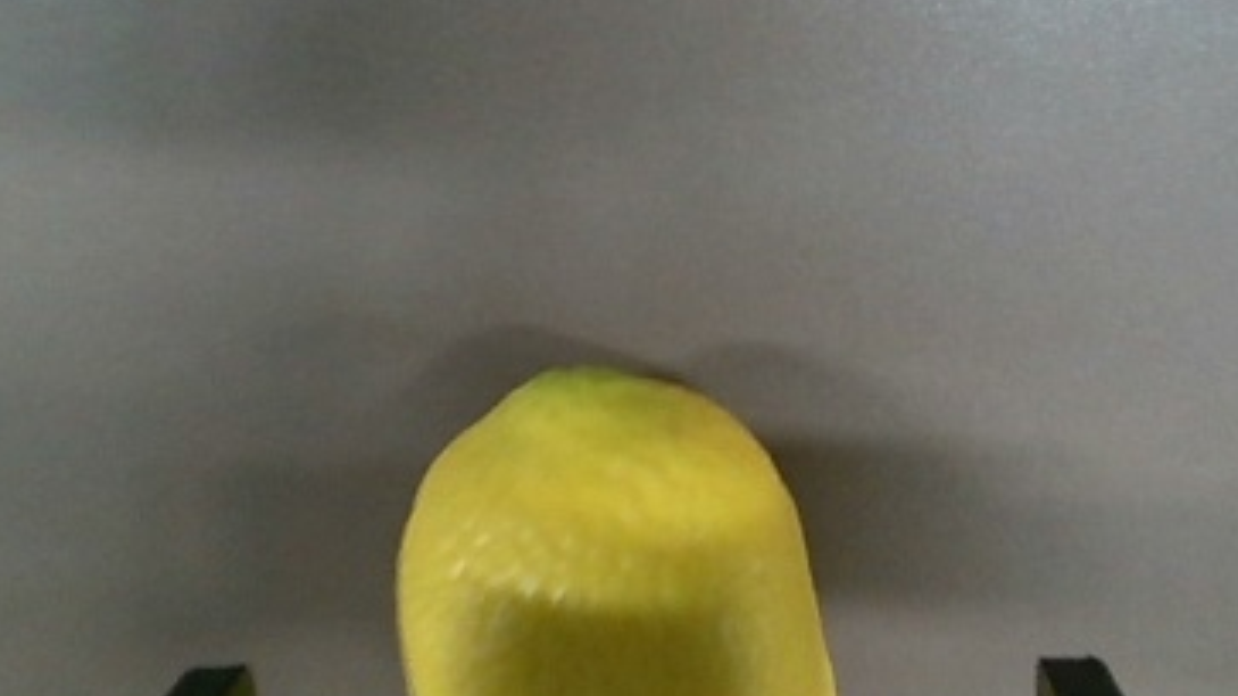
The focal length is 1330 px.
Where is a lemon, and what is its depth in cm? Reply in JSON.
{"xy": [619, 680], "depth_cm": 18.2}
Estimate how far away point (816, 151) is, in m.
0.209
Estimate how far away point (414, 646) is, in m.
0.192
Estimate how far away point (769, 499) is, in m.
0.200
